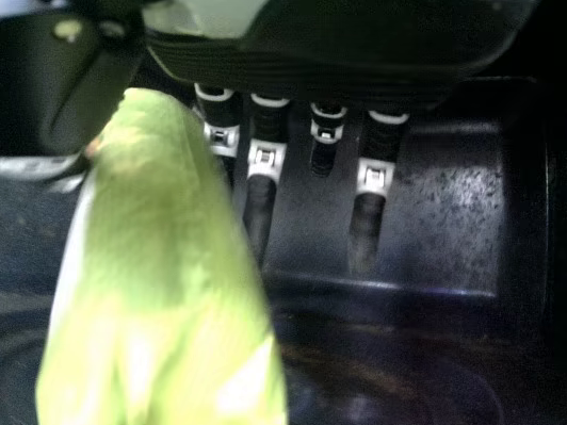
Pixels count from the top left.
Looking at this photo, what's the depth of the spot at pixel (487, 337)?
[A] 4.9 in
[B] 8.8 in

[B]

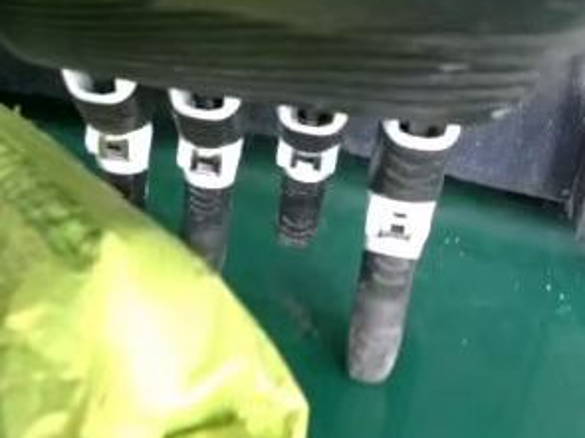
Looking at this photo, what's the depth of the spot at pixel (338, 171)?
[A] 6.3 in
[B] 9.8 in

[B]

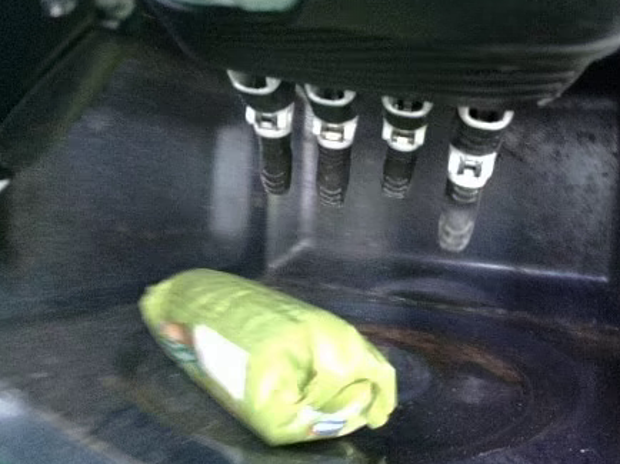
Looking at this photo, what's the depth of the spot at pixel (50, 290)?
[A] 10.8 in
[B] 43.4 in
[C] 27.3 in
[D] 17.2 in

[A]

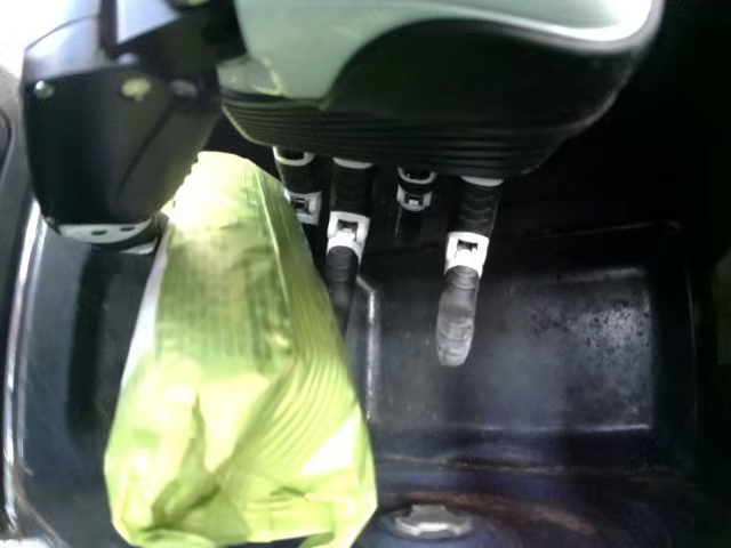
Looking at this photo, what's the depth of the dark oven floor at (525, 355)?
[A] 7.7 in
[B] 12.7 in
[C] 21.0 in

[B]

